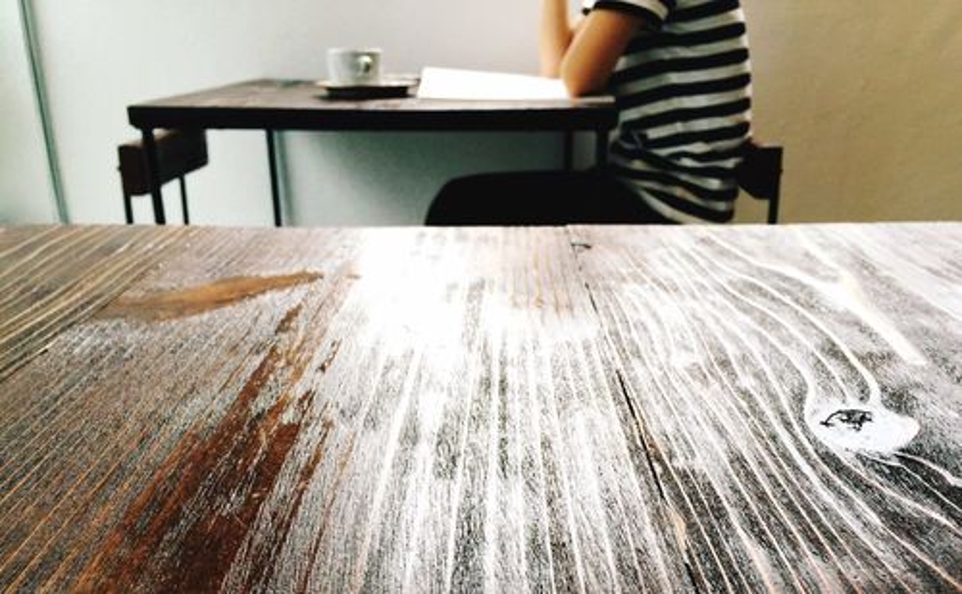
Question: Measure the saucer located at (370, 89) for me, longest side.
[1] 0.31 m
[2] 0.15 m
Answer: [2] 0.15 m

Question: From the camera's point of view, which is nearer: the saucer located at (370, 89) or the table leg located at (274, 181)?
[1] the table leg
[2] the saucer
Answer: [2] the saucer

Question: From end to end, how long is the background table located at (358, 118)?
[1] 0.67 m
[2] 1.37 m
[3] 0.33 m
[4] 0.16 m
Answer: [1] 0.67 m

